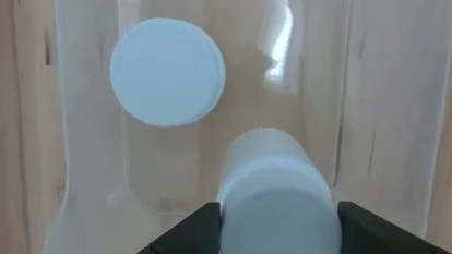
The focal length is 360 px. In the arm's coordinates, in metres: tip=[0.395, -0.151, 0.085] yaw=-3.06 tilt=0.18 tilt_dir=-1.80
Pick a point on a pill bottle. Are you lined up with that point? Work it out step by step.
Pill bottle: pixel (276, 224)
Where the gripper would land: (279, 214)
Gap right in the image: about -0.002 m
Gap up in the image: about 0.000 m
Image right, in the arm's axes = (cos(yaw), sin(yaw)) = (cos(-3.06), sin(-3.06)) = (-0.997, -0.082)
Image up, in the arm's axes = (-sin(yaw), cos(yaw)) = (0.082, -0.997)
Move = gap right * image right + gap up * image up = -0.002 * (-0.997, -0.082) + 0.000 * (0.082, -0.997) = (0.002, 0.000) m
New position = tip + move = (0.395, -0.151) + (0.002, 0.000) = (0.397, -0.151) m
Length of the move = sqrt(0.002^2 + 0.000^2) = 0.002 m
Lined up (within 0.02 m)? 0.002 < 0.02, so yes
